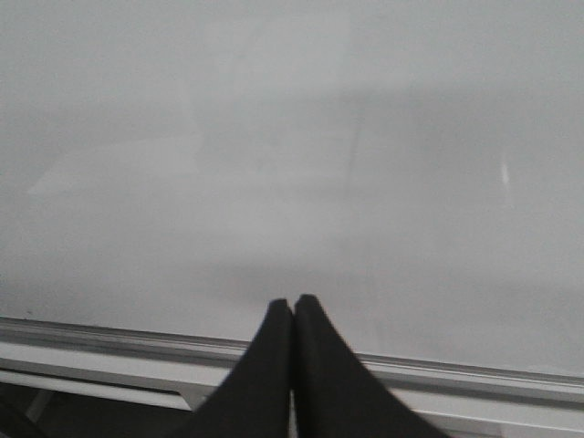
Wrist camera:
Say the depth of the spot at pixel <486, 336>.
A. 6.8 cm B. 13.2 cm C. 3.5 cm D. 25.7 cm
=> D.
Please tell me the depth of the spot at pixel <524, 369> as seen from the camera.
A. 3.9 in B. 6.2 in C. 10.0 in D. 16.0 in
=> C.
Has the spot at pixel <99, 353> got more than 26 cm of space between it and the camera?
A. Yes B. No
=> A.
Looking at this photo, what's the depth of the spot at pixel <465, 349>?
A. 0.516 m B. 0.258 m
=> B.
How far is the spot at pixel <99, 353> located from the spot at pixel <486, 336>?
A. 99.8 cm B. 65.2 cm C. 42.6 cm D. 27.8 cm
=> D.
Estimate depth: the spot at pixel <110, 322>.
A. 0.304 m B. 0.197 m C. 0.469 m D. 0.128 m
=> A.
